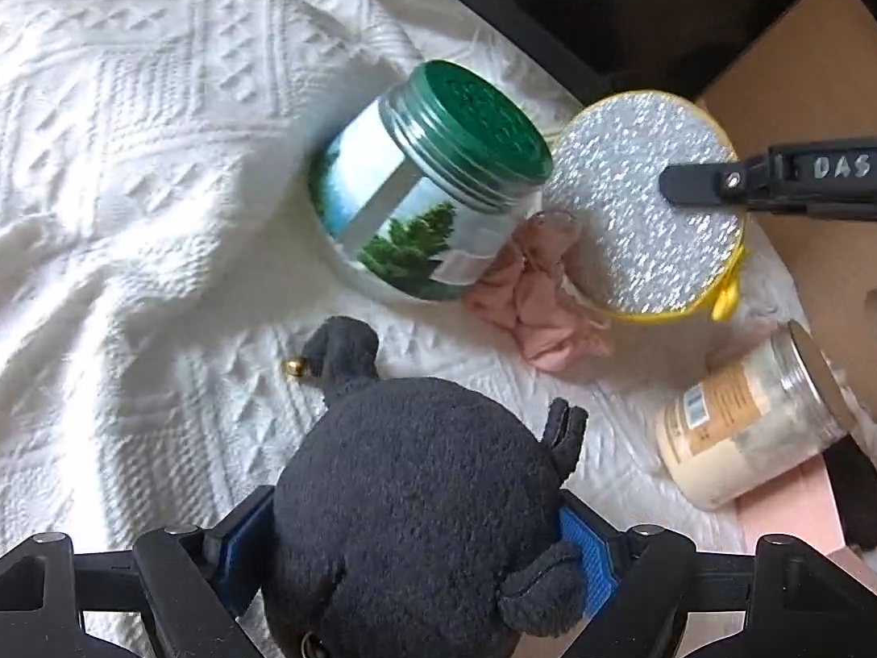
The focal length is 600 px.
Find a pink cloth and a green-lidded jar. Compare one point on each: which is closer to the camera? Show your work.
Pink cloth: pixel (519, 293), depth ~ 28.0 cm
Green-lidded jar: pixel (430, 181), depth ~ 20.1 cm
Depths: 20.1 < 28.0
Answer: green-lidded jar
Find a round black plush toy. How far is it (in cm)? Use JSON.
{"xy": [420, 545], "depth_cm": 10.6}
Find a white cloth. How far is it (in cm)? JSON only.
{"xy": [53, 79], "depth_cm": 17.0}
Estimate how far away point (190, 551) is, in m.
0.10
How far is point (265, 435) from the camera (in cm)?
18.0
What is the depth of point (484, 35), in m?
0.33
